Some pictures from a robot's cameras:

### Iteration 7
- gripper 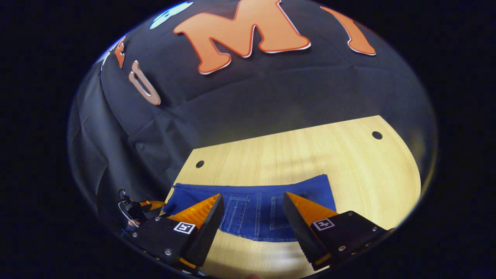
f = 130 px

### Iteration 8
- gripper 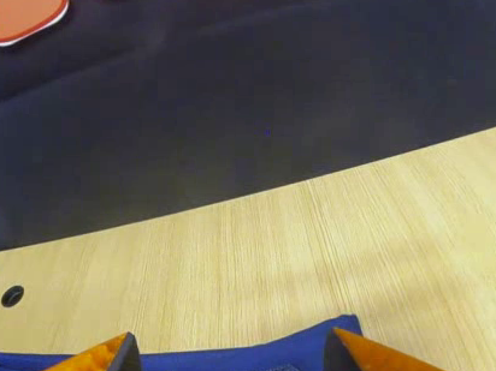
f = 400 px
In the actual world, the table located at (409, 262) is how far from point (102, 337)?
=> 39.1 cm
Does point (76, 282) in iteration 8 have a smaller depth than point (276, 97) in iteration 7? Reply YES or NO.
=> NO
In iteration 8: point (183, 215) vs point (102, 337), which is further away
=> point (183, 215)
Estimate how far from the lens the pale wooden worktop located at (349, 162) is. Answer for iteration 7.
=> 28.6 cm
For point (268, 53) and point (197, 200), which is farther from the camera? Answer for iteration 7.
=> point (197, 200)
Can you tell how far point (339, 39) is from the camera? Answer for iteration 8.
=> 39.2 cm
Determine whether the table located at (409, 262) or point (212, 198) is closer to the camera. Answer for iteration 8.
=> the table located at (409, 262)
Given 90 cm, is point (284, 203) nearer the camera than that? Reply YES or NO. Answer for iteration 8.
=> YES
